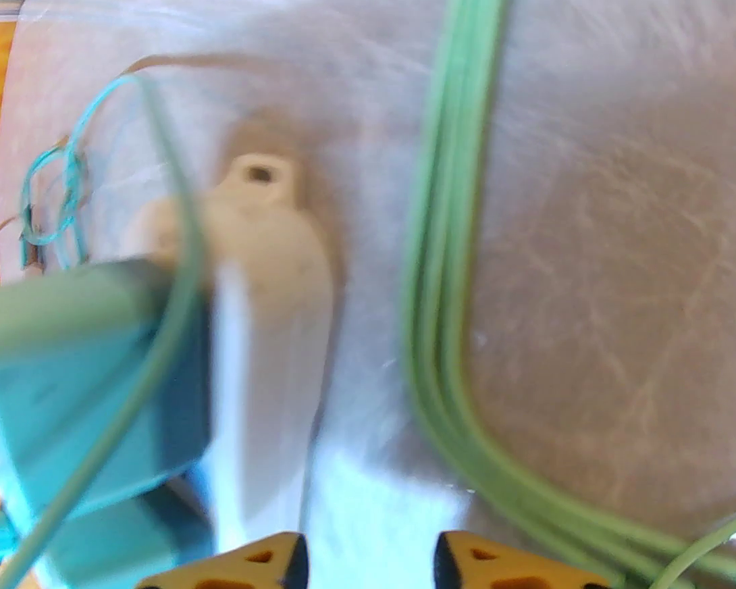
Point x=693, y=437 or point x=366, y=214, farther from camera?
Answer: point x=366, y=214
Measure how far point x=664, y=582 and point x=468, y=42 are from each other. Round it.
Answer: 11 cm
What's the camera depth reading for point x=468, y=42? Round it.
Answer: 7 cm
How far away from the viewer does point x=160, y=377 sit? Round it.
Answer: 7 cm
